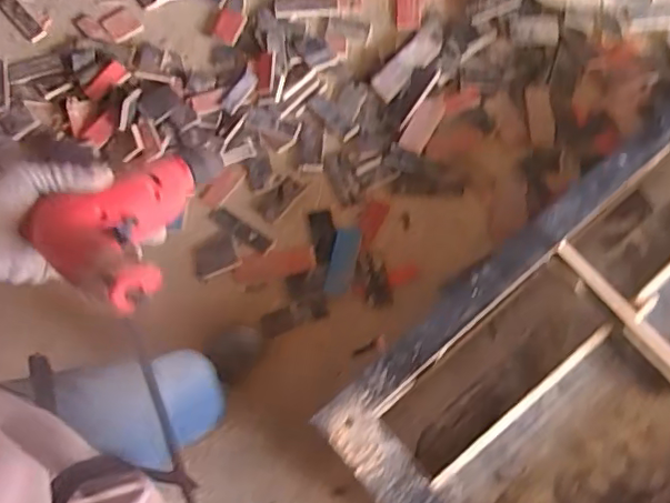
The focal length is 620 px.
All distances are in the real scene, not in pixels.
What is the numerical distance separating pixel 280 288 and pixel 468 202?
0.554 m

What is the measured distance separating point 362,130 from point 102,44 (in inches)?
32.10

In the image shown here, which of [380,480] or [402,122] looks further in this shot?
[402,122]

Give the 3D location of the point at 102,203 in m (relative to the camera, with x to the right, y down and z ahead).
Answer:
(-0.198, -0.041, 0.548)

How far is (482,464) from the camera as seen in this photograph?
1166 millimetres

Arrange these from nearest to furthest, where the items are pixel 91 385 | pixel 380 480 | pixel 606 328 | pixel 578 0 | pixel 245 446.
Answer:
pixel 91 385 < pixel 380 480 < pixel 606 328 < pixel 245 446 < pixel 578 0

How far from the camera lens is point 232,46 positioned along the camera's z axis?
73.88 inches

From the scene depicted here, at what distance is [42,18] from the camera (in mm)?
1950

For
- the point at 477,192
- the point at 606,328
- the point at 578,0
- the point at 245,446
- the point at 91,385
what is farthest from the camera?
the point at 578,0

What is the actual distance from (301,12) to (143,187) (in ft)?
4.836

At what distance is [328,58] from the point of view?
1.818 metres

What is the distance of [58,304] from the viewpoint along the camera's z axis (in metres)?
1.726

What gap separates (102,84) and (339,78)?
67.2 centimetres

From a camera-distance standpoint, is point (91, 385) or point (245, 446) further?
point (245, 446)

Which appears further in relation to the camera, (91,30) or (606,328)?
(91,30)

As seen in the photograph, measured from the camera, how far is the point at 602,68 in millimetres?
1747

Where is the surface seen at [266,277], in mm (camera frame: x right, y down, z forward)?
(-181, 68, 1656)

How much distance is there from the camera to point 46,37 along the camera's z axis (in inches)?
75.87

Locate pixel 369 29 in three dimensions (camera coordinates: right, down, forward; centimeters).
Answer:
(10.4, -65.9, 187.4)

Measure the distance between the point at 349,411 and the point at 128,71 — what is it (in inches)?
49.41

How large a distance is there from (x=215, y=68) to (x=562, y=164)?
1.030 meters

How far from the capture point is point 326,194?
5.609ft

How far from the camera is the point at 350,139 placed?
174.9 cm
